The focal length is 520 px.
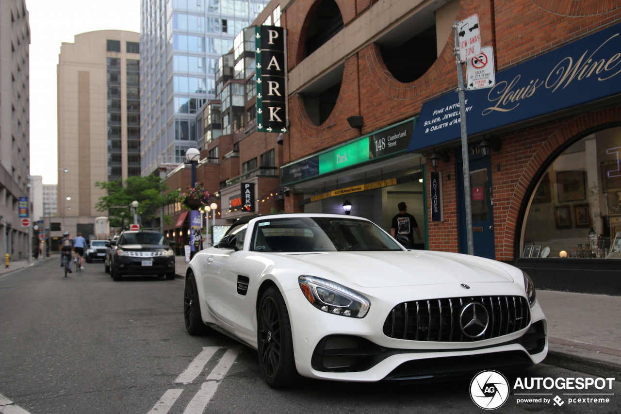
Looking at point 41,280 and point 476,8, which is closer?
point 476,8

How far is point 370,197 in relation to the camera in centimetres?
2184

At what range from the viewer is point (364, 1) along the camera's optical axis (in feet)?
51.8

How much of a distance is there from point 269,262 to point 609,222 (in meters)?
6.80

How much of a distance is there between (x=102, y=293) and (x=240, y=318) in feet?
28.9

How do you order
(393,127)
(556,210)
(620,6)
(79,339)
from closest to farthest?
(79,339), (620,6), (556,210), (393,127)

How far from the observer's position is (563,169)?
30.8 ft

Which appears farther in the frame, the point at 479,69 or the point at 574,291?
the point at 574,291

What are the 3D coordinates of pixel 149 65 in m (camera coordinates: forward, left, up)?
(78.81, 24.61, 21.60)

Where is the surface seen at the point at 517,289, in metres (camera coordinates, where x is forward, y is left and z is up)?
(3.81, -1.53, -0.61)

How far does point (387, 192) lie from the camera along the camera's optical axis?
68.6 feet

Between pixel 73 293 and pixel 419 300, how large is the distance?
36.7 ft

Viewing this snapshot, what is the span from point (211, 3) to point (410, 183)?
170 feet

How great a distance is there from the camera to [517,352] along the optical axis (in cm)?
362

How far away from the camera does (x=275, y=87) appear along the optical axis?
20.9 meters

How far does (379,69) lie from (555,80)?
6.89 metres

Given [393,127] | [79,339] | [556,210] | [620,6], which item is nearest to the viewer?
[79,339]

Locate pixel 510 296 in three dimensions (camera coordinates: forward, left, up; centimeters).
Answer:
(369, -143, -64)

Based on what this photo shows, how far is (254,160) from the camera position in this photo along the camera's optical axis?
32.7m

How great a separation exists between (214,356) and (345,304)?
2265 mm

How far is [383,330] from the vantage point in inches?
132

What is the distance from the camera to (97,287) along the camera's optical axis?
14195 millimetres

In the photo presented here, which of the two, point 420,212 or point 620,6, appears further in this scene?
point 420,212
